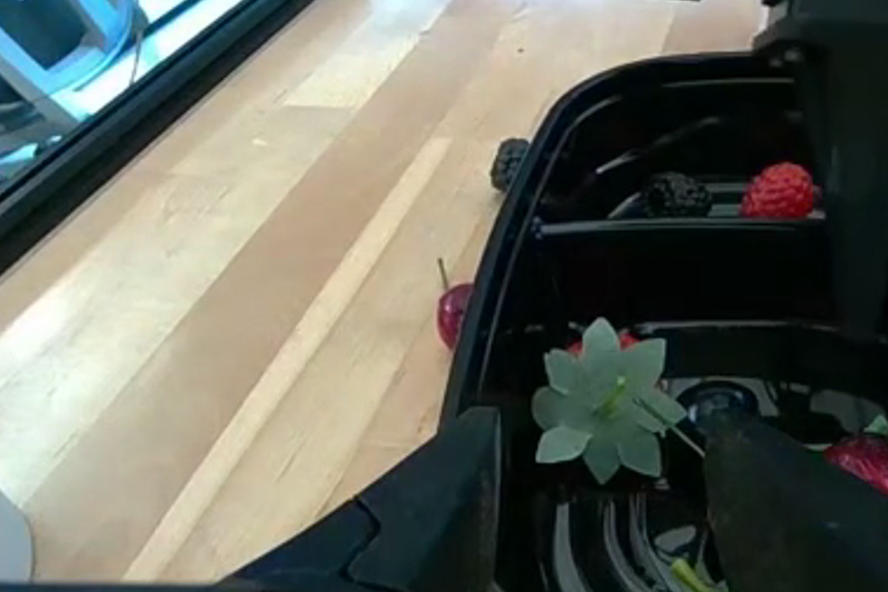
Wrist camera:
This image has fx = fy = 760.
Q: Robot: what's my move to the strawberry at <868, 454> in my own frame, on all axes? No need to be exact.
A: 71 mm right, then 42 mm down, then 69 mm forward
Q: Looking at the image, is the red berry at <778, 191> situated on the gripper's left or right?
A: Right
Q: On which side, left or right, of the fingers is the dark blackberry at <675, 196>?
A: Right
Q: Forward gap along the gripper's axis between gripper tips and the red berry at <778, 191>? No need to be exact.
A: 174 mm
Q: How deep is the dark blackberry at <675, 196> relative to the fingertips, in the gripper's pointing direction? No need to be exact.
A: 177 mm
